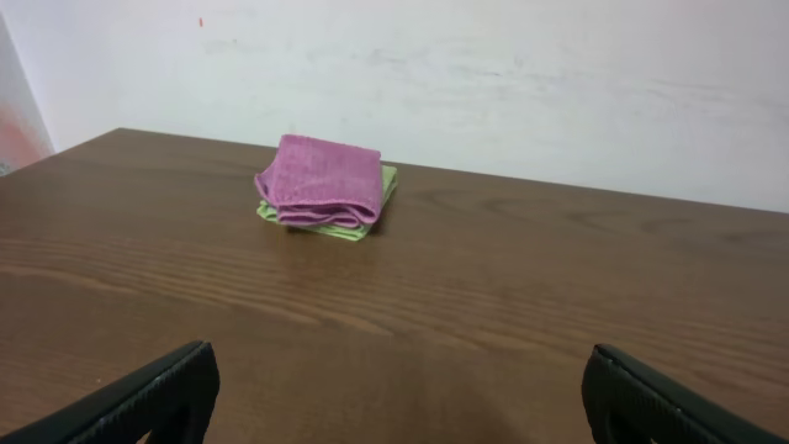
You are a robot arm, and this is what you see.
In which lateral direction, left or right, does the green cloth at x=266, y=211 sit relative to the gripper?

Left

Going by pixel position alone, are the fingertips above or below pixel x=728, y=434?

Above

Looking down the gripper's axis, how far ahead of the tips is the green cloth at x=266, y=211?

345 mm

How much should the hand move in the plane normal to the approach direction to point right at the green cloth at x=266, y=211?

Left by 150 mm, down by 117 mm

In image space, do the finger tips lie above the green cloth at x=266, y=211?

No

